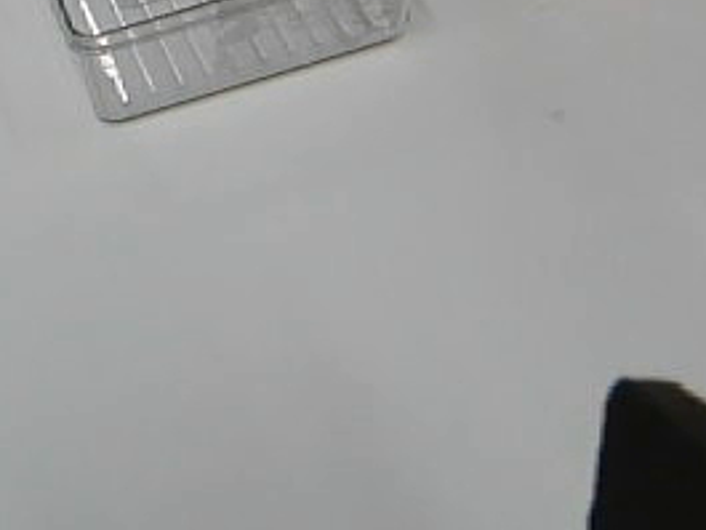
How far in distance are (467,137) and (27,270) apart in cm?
16.0

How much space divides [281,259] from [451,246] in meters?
0.056

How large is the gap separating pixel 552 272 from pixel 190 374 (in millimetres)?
121

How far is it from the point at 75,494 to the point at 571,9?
0.262m

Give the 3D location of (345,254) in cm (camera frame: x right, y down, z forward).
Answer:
(-0.3, -0.4, 43.7)

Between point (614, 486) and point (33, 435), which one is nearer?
point (614, 486)

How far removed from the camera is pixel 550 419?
0.406 m

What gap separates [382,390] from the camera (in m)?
0.408

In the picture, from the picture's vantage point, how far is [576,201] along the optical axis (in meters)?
0.454

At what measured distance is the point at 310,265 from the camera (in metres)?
0.434

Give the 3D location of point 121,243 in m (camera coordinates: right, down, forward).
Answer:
(-0.077, -0.007, 0.435)

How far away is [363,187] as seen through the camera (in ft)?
1.489

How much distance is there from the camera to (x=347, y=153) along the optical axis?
1.516 feet

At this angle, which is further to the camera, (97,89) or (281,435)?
(97,89)

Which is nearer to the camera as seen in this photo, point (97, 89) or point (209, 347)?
point (209, 347)

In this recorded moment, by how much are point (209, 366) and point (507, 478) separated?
93mm

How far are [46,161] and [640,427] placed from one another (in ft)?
1.199

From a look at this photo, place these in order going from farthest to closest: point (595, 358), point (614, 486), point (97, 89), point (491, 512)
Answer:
point (97, 89) > point (595, 358) > point (491, 512) > point (614, 486)

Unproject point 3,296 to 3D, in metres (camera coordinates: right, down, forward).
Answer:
(-0.113, 0.011, 0.420)

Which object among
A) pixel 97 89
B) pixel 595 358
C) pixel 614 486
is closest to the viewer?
pixel 614 486

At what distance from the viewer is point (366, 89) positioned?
1.574 feet

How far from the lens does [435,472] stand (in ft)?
1.292

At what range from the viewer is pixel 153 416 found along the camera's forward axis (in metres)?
0.399
